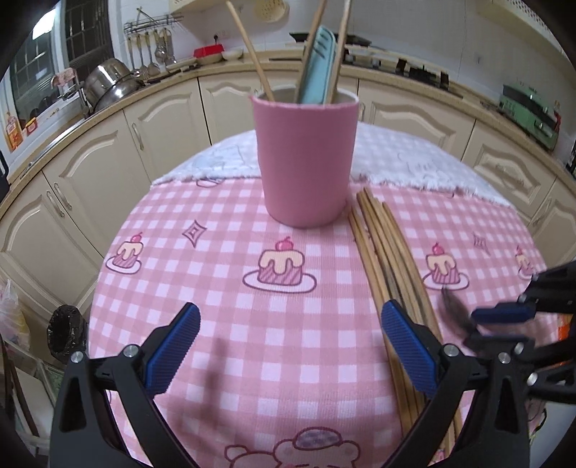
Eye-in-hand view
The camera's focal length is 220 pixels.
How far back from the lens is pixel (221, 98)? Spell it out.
Eight hundred eighty millimetres

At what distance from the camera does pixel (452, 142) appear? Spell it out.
Five hundred twenty-five millimetres

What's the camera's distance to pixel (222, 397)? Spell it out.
One hundred nine millimetres

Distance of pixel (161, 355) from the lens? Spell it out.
Sixty-seven millimetres

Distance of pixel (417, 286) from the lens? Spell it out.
One hundred fifty-one millimetres

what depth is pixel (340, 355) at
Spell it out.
One hundred twenty-seven millimetres

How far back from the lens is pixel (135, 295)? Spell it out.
One hundred fifty-three millimetres

